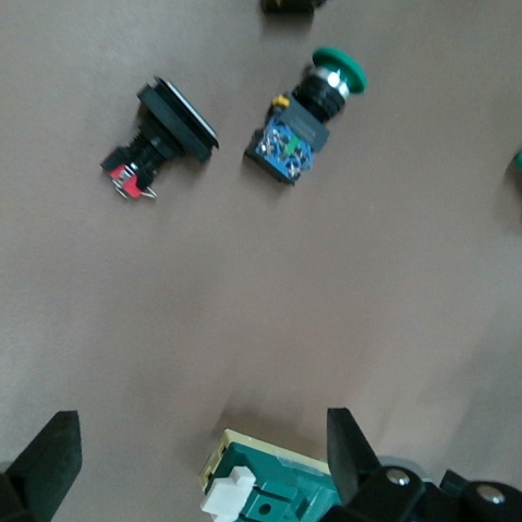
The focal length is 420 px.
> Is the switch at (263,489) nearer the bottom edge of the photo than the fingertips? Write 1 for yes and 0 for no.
1
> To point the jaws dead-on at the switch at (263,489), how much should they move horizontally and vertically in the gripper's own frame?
right 0.032 m, down 0.100 m
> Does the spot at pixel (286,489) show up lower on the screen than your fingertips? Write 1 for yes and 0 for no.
1
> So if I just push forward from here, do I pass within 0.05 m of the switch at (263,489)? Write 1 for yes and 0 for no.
0
